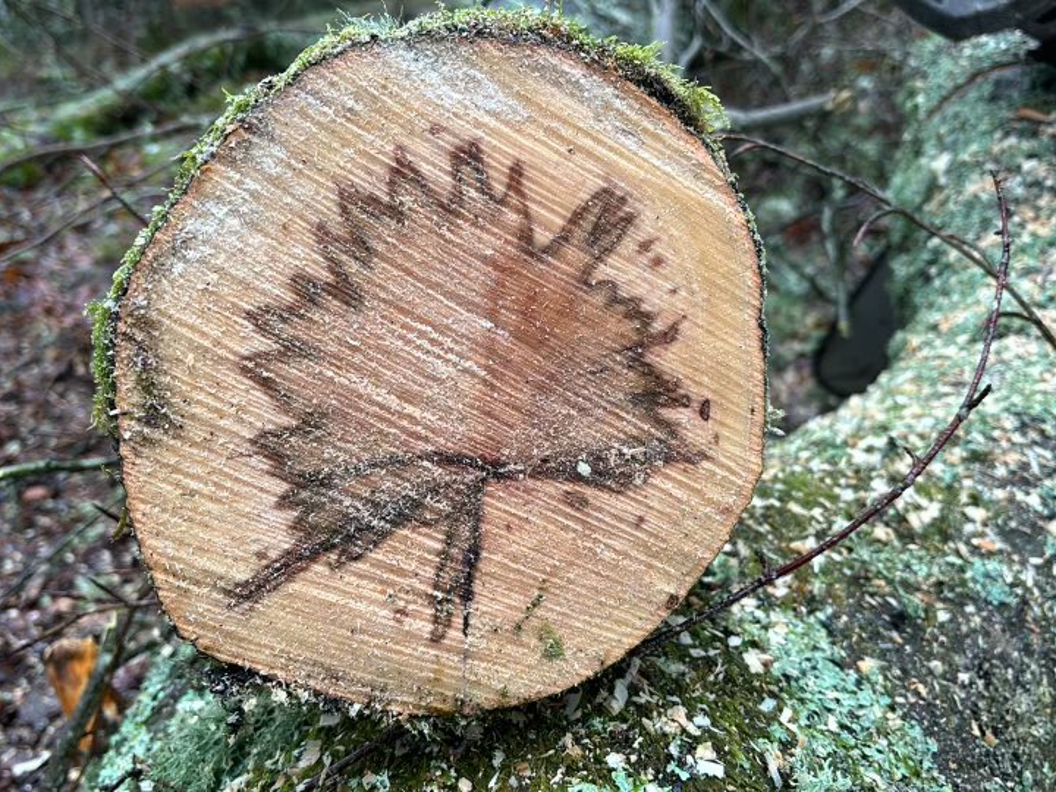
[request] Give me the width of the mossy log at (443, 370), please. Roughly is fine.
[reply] 0.28 m
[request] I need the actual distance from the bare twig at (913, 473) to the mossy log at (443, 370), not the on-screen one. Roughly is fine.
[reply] 0.24 m
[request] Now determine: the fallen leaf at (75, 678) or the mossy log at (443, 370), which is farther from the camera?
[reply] the fallen leaf
